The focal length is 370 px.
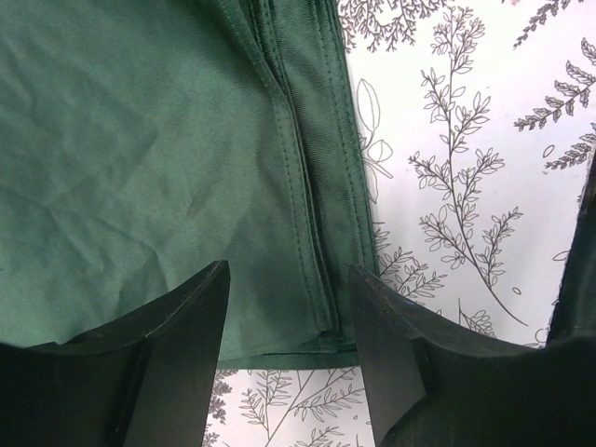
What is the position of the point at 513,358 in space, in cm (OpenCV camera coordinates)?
(2.6, 1.5, 4.2)

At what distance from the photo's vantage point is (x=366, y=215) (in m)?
0.154

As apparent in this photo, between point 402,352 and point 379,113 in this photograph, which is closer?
point 402,352

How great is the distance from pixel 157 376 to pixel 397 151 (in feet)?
0.393

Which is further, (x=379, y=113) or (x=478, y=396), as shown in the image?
(x=379, y=113)

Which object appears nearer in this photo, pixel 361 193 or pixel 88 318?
pixel 361 193

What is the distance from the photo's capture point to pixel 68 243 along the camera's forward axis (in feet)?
0.637

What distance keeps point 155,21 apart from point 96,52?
0.033 metres

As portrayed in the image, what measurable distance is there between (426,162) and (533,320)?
0.271ft

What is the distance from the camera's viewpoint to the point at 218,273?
5.11 inches

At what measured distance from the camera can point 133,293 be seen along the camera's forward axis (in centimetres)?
19.3

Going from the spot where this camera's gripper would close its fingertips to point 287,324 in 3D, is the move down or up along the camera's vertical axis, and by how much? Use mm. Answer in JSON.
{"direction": "down", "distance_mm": 29}

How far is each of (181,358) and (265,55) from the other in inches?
4.66

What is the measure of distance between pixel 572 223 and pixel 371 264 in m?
0.080

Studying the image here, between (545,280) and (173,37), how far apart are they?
7.32 inches

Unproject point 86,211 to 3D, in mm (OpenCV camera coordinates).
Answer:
(-105, -8, 186)

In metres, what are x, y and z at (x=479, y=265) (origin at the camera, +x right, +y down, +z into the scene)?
(0.080, 0.016, 0.153)

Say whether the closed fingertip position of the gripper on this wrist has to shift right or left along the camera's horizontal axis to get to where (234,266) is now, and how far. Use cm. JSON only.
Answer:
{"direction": "left", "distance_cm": 2.6}

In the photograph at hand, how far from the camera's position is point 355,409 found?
18.4 centimetres

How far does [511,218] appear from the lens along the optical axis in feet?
0.479

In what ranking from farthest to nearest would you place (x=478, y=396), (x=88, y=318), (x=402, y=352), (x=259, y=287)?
(x=88, y=318) → (x=259, y=287) → (x=402, y=352) → (x=478, y=396)

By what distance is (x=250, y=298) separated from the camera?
0.176 meters

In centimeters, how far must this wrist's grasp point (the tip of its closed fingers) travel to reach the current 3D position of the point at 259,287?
3.0

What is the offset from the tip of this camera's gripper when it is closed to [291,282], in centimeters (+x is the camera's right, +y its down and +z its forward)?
(0.2, 0.8, 2.0)

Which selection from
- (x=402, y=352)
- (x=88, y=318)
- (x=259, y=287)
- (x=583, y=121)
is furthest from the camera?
(x=88, y=318)

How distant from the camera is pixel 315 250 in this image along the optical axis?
16.3cm

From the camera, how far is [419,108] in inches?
5.62
